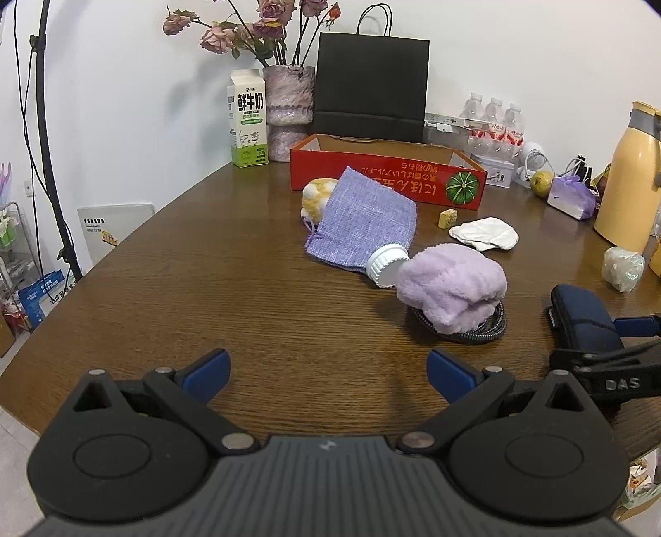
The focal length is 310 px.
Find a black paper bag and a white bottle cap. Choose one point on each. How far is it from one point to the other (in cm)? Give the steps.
Black paper bag: at (370, 87), depth ≈ 59.2 cm
White bottle cap: at (386, 264), depth ≈ 25.1 cm
Offset across the image ≈ 41.4 cm
Depth offset = 59.2 − 25.1 = 34.1 cm
Total distance = √(offset across the image² + depth offset²) = √(41.4² + 34.1²) = 53.6 cm
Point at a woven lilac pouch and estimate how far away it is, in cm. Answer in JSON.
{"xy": [364, 223], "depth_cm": 31.0}
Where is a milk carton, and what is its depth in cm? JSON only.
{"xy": [247, 120], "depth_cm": 60.5}
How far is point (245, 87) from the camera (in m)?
0.562
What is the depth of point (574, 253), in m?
0.368
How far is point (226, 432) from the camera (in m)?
0.062
